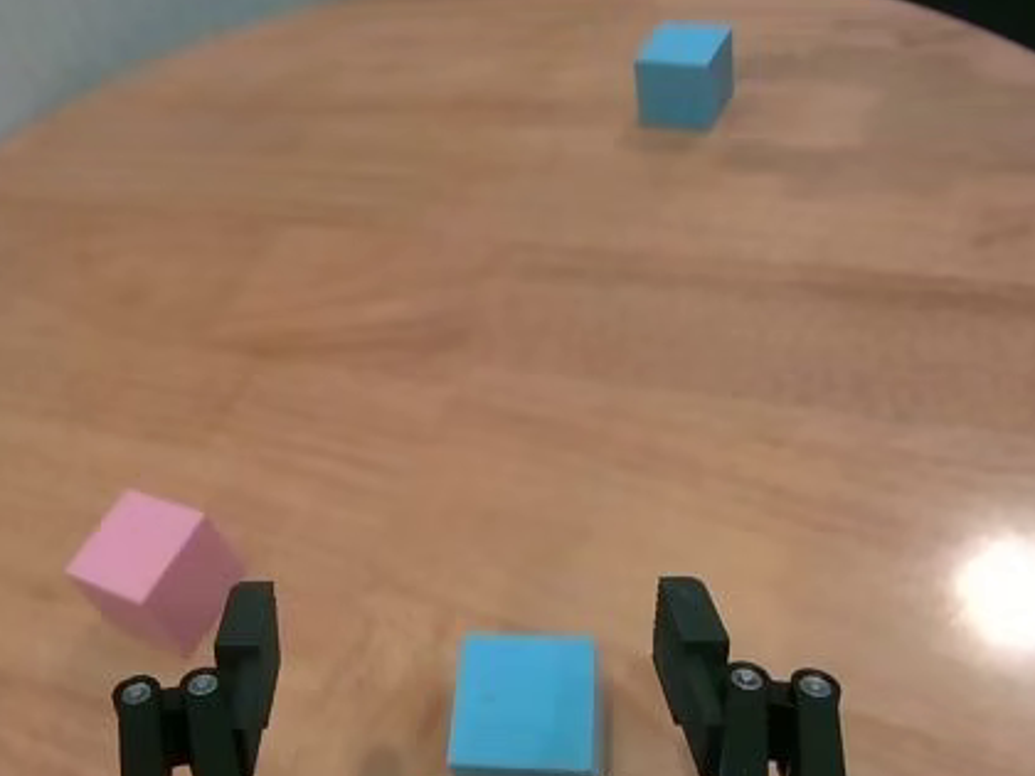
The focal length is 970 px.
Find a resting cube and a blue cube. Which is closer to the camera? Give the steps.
Resting cube: at (156, 567), depth: about 25.6 cm
Blue cube: at (523, 727), depth: about 20.0 cm
Compare the depths: 20.0 < 25.6
Closer to the camera: blue cube
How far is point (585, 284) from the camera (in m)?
0.341
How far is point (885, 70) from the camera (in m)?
0.388
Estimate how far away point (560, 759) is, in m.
0.194
